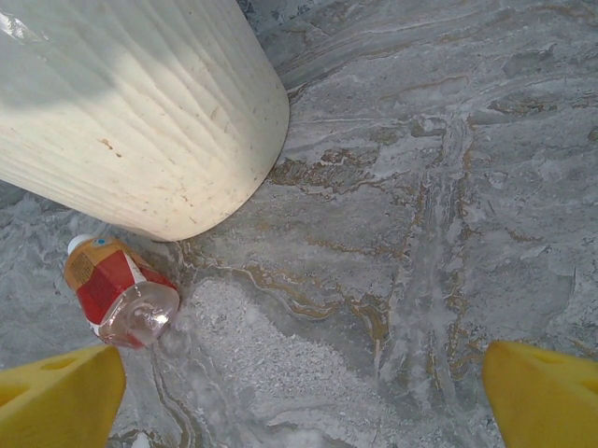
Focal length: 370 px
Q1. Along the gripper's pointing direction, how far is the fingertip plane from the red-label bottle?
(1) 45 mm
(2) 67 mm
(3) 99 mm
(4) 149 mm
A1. (4)

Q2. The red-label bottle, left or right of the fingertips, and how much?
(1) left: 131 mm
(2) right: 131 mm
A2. (1)

